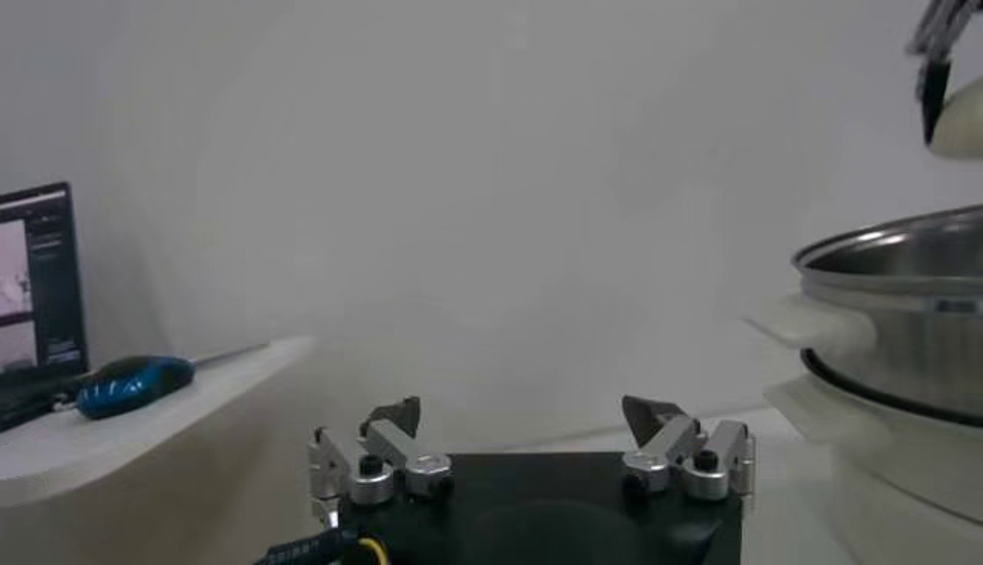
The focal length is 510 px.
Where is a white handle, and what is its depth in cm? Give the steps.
Location: (804, 323)
Opposite edges: (758, 310), (875, 344)
Size in the image = √((875 − 758)² + (344 − 310)²) = 122 px
True size ≈ 7.1 cm
Distance from the camera = focal length × true size / size in the image = 510 × 7.1 / 122 = 29.7 cm
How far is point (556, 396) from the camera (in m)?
0.64
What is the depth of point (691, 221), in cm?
59.8
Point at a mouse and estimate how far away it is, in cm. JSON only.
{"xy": [139, 379], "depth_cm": 39.5}
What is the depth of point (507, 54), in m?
0.59
